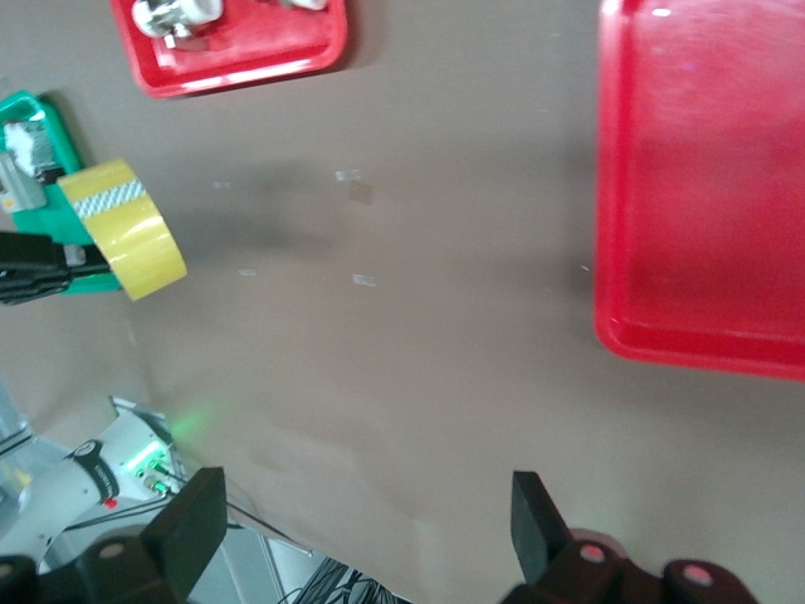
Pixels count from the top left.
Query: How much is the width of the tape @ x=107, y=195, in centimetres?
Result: 4.9
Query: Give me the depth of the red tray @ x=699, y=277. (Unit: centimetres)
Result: 43.3
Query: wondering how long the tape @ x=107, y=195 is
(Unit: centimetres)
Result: 10.0
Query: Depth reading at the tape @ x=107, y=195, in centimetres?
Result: 35.4
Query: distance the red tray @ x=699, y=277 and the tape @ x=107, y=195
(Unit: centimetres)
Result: 49.2
